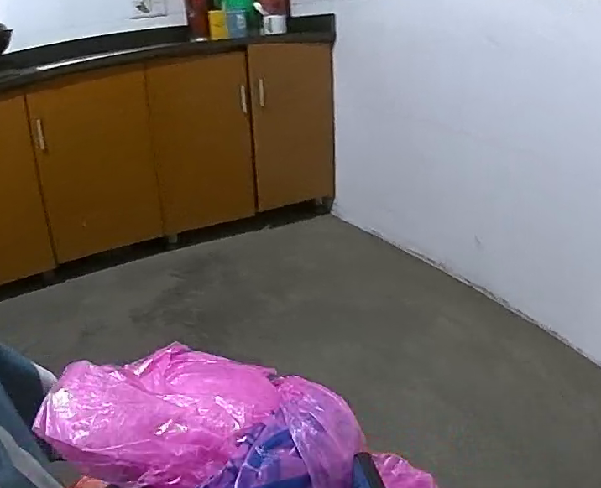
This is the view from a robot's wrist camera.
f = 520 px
Q: I want to know how far the spot at (577, 139) is from the camera. No need to be exact.
A: 1.2 m
Q: The spot at (260, 170) vs the spot at (28, 158), which is nearer the lens?
A: the spot at (28, 158)
Q: Checking: how far is the spot at (440, 448) from the spot at (260, 170)? No need to be exact.
A: 1.3 m
